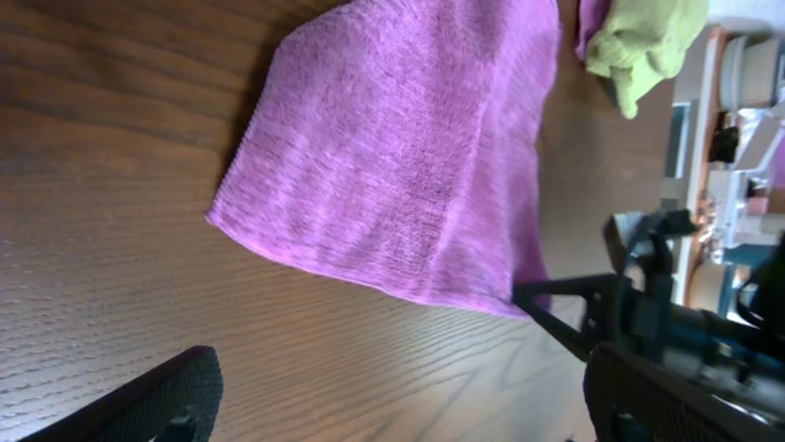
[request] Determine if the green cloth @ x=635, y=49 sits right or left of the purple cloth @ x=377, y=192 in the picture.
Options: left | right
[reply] right
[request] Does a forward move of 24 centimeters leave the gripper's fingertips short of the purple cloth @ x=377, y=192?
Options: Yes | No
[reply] No
